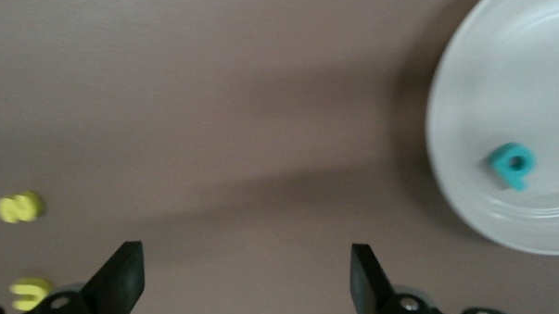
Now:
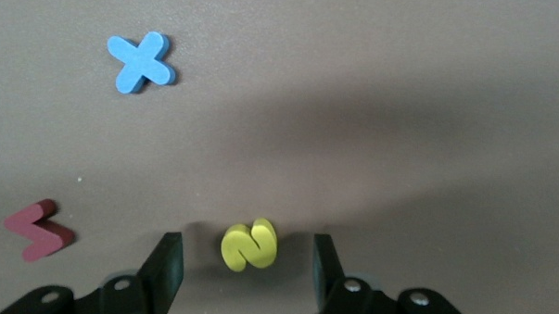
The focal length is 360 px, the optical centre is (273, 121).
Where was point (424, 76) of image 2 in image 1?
[116, 110]
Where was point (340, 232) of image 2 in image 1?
[75, 202]
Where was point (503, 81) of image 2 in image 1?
[165, 116]
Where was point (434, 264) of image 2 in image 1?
[134, 224]
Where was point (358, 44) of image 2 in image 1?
[74, 88]
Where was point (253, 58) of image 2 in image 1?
[9, 93]
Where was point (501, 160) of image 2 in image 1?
[168, 163]
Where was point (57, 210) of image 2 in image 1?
out of view
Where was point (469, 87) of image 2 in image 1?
[144, 118]
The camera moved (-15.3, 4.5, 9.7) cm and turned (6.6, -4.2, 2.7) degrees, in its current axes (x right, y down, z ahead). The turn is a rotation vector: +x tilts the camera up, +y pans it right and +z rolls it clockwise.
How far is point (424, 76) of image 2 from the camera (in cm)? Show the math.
In image 1: (116, 110)
Lens distortion: small
With the camera's turn undone = (116, 110) rotated by (-6.6, 4.2, -2.7) degrees = (147, 158)
Shift in x = 147 - 424 = -277 px
Pixels from centre = 147 - 273 = -126 px
Depth = (focal length * move right - pixels from centre * move ahead) / shift = (360 * (-15.3) - (-126) * 9.7) / (-277) = (-5508 - (-1222.2)) / (-277) = -4285.8 / (-277) = 15.5 cm
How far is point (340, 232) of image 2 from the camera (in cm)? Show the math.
In image 1: (75, 202)
Lens distortion: small
With the camera's turn undone = (75, 202) rotated by (-6.6, 4.2, -2.7) degrees = (107, 252)
Shift in x = 107 - 340 = -233 px
Pixels from centre = 107 - 273 = -166 px
Depth = (focal length * move right - pixels from centre * move ahead) / shift = (360 * (-15.3) - (-166) * 9.7) / (-233) = (-5508 - (-1610.2)) / (-233) = -3897.8 / (-233) = 16.7 cm
